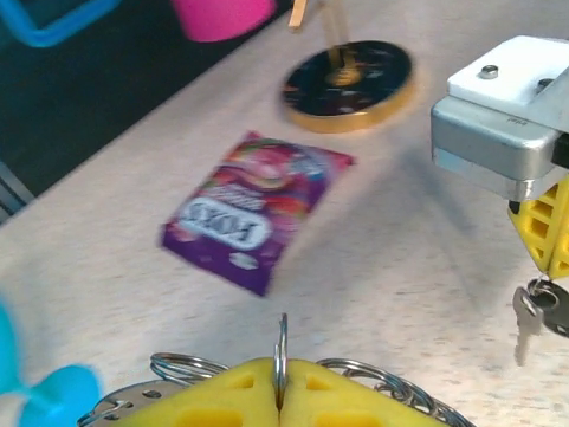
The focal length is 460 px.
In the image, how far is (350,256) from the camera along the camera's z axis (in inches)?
15.09

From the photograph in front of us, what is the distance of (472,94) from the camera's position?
0.153 meters

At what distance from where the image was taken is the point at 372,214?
16.00 inches

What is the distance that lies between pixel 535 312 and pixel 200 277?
0.884ft

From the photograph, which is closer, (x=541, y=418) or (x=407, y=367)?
(x=541, y=418)

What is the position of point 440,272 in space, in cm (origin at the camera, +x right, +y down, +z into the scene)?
(11.8, 4.5, 35.0)

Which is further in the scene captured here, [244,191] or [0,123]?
[0,123]

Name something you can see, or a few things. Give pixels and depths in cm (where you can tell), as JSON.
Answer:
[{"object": "keyring", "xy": [431, 399]}, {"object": "black-tagged key", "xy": [544, 309], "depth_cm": 23.3}]

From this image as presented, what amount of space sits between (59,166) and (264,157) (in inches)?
11.90

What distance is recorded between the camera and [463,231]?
369mm

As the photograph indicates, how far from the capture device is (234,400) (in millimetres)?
74

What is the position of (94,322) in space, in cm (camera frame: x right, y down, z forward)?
(-17.3, 9.9, 41.2)

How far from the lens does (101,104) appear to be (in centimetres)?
59.0

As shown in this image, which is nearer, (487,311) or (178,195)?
(487,311)

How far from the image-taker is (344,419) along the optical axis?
72 mm

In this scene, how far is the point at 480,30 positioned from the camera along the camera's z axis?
552 mm

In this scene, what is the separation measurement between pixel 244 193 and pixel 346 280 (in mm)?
127

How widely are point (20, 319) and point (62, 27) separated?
13.03 inches
